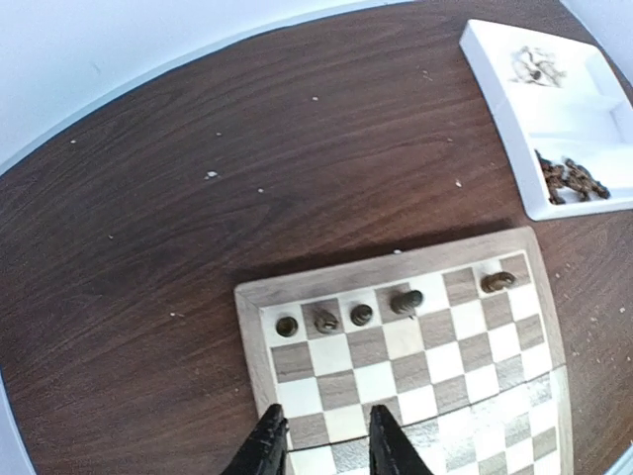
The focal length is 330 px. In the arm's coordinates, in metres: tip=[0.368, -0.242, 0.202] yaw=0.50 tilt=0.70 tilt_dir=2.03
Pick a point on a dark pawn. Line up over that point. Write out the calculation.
Dark pawn: pixel (361, 314)
Going straight down, the gripper lands at: (322, 371)
Offset right in the image ~ 0.027 m
Offset up in the image ~ 0.046 m
Image right, in the arm's axes = (cos(yaw), sin(yaw)) = (cos(0.50), sin(0.50)) = (0.878, 0.479)
Image up, in the arm's axes = (-sin(yaw), cos(yaw)) = (-0.479, 0.878)
Move = offset right * image right + offset up * image up = 0.027 * (0.878, 0.479) + 0.046 * (-0.479, 0.878) = (0.002, 0.053) m
Goal = tip + move = (0.368, -0.242) + (0.002, 0.053) = (0.370, -0.189) m
Length of the move = sqrt(0.002**2 + 0.053**2) = 0.053 m
Lined up already (within 0.02 m)? 0.053 >= 0.02, so no
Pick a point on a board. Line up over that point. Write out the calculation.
Board: pixel (473, 346)
Going straight down, the gripper lands at: (322, 371)
Offset right in the image ~ 0.129 m
Offset up in the image ~ 0.016 m
Image right, in the arm's axes = (cos(yaw), sin(yaw)) = (cos(0.50), sin(0.50)) = (0.878, 0.479)
Image up, in the arm's axes = (-sin(yaw), cos(yaw)) = (-0.479, 0.878)
Move = offset right * image right + offset up * image up = 0.129 * (0.878, 0.479) + 0.016 * (-0.479, 0.878) = (0.106, 0.076) m
Goal = tip + move = (0.368, -0.242) + (0.106, 0.076) = (0.474, -0.166) m
Length of the move = sqrt(0.106**2 + 0.076**2) = 0.130 m
Lined up already (within 0.02 m)? 0.130 >= 0.02, so no
